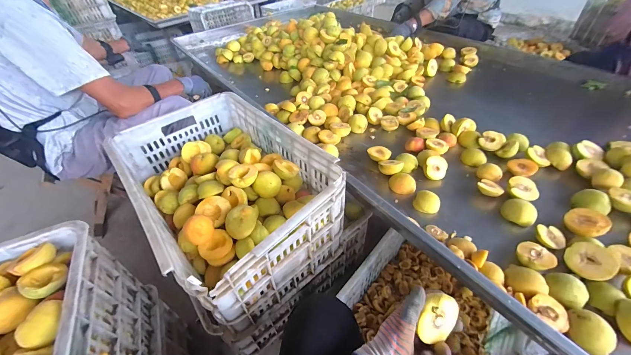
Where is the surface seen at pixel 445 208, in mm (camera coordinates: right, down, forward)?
(317, 76, 647)

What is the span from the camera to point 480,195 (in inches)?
27.28

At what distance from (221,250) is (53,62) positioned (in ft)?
2.415

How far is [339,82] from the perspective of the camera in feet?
3.572

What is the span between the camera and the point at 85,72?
30.57 inches

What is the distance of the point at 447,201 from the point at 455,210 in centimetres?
3.1

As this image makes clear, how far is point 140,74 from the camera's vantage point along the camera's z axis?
115.6cm

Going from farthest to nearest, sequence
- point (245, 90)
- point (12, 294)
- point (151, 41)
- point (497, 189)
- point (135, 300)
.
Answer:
point (151, 41) > point (245, 90) > point (497, 189) > point (135, 300) > point (12, 294)

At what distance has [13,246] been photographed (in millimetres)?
473

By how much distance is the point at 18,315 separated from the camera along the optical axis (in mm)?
402

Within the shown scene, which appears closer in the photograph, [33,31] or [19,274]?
[19,274]

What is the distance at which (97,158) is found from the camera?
913mm

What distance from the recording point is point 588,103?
39.32 inches

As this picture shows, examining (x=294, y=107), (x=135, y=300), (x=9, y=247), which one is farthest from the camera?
(x=294, y=107)

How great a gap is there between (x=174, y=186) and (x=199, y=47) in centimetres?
131.4

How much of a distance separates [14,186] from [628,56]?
10.203 ft

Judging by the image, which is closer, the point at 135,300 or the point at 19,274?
the point at 19,274

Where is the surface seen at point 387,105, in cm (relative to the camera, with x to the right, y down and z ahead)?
(25.9, -26.0, 95.9)

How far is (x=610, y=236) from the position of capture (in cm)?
59.0

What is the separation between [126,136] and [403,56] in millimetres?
1107

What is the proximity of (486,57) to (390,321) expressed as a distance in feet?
4.366

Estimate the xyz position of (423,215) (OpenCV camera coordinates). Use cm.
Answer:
(26.1, 9.2, 64.3)
